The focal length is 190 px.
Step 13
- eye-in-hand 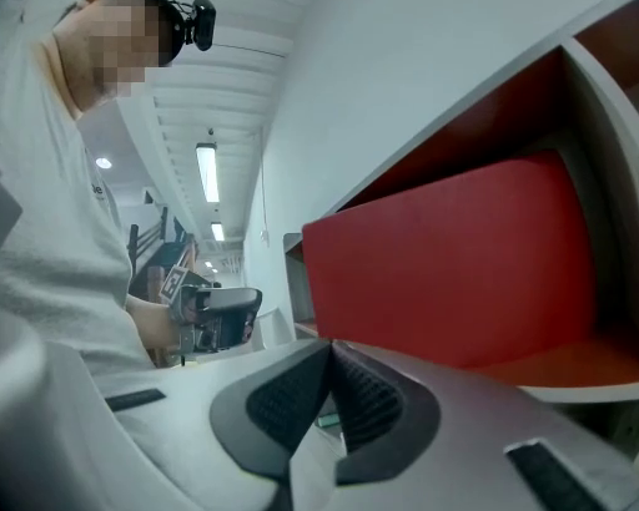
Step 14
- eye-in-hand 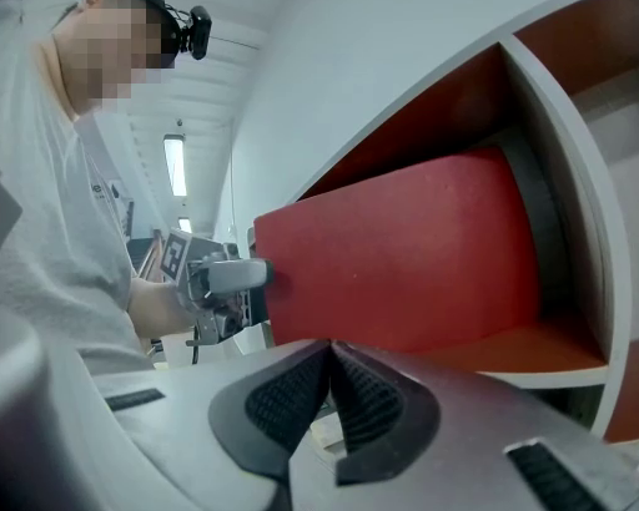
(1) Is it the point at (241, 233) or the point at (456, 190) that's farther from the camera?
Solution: the point at (241, 233)
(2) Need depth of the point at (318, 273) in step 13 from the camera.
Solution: 19.5 centimetres
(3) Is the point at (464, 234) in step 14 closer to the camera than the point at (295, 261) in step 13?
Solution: yes
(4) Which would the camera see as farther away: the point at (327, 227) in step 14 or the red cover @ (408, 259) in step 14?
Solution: the point at (327, 227) in step 14
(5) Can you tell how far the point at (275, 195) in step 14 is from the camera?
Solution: 70.4 centimetres
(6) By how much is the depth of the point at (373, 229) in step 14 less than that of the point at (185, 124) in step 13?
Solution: 125.9 centimetres
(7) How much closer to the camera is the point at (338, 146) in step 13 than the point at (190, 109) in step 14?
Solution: 79.8 centimetres
